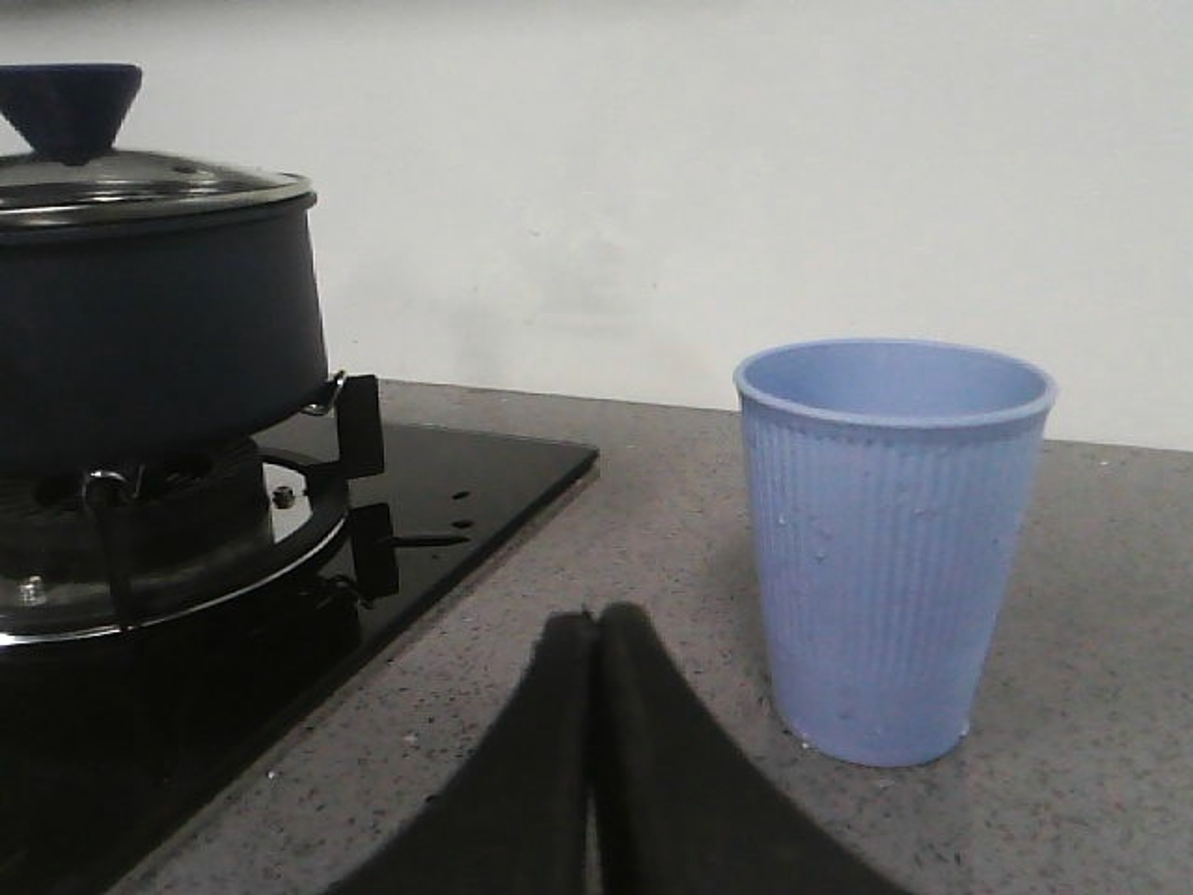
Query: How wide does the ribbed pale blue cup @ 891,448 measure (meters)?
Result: 0.064
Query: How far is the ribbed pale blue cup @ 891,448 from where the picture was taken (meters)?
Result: 0.211
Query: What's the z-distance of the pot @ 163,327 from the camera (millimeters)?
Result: 312
